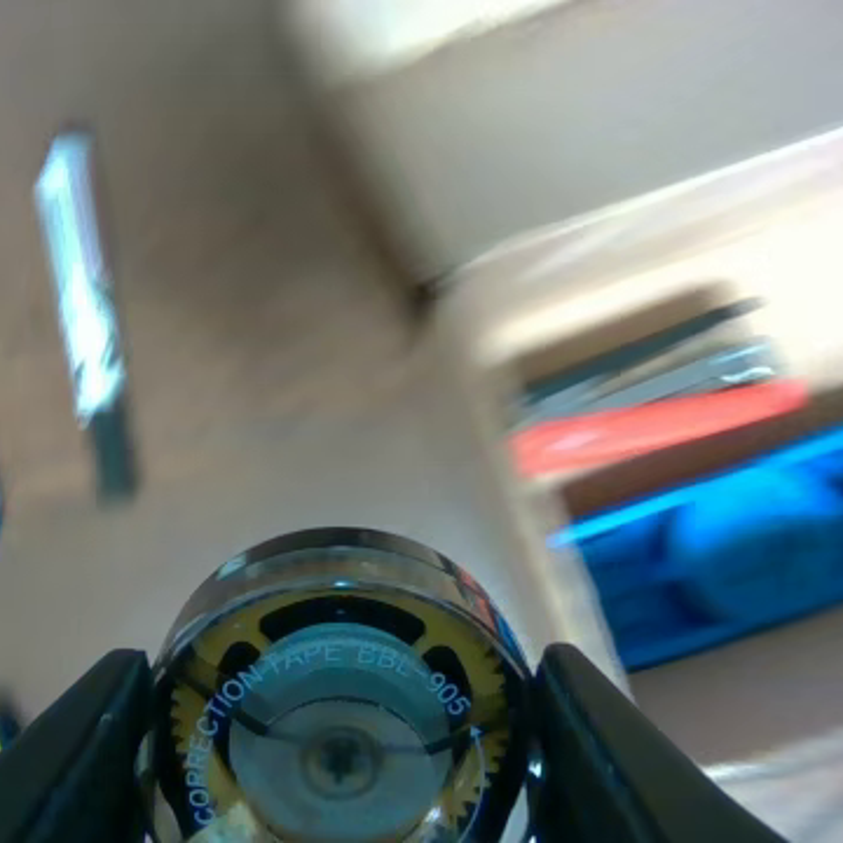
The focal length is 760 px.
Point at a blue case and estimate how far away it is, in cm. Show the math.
Location: (832, 518)
Edge pixels: (741, 467), (796, 617)
Size in the image = √((796 - 741)² + (617 - 467)²) = 160 px
Real size ≈ 5.3 cm
Distance from the camera = focal length · real size / size in the image = 760 · 5.3 / 160 = 25.2 cm
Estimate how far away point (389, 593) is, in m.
0.079
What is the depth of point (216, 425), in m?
0.288
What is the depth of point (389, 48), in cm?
29.2
